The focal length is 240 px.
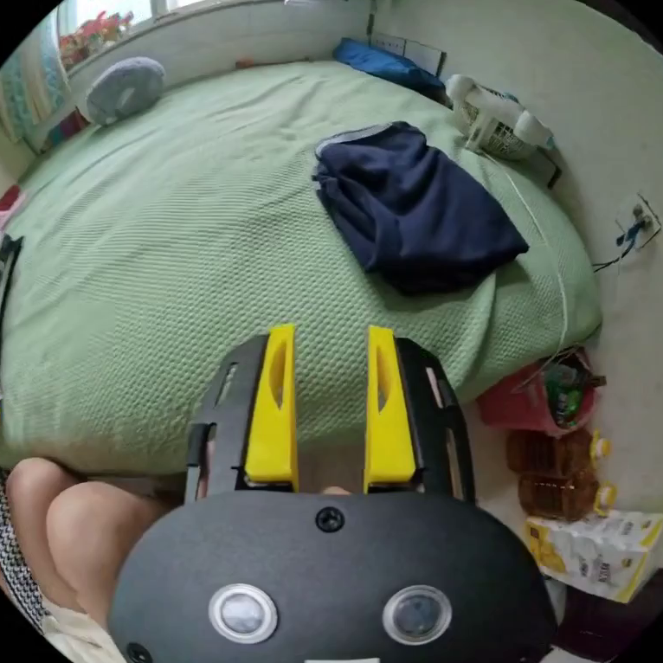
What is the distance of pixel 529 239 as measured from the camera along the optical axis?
0.285m

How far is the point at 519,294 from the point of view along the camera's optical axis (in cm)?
25.4

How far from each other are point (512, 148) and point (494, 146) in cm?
4.3

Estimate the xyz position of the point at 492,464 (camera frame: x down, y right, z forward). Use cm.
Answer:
(45.2, 54.4, 63.6)

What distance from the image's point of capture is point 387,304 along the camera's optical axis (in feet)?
0.785

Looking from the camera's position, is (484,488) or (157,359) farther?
(484,488)

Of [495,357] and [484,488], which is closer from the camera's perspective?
[495,357]

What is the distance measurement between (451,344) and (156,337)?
0.303 m

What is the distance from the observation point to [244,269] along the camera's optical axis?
241 mm

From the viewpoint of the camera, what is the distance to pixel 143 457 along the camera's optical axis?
19.2 cm

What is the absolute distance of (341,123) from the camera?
1.256 feet

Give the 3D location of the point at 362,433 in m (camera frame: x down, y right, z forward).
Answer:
(0.106, 0.032, 0.238)

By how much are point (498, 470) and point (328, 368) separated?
0.836m

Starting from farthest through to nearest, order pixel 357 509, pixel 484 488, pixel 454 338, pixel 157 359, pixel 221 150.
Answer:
pixel 484 488 → pixel 221 150 → pixel 454 338 → pixel 157 359 → pixel 357 509

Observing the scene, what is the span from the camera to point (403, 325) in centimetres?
23.3

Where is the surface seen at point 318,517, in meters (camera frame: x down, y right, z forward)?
(0.041, -0.003, 0.045)

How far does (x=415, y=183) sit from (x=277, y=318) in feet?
0.764

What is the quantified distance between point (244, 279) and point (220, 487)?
21.5 cm

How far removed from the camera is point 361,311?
23.4 centimetres

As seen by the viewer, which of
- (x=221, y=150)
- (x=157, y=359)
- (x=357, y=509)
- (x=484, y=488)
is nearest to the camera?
(x=357, y=509)

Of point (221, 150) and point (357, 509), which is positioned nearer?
point (357, 509)

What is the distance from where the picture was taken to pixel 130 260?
0.235 meters

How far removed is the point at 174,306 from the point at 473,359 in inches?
12.62
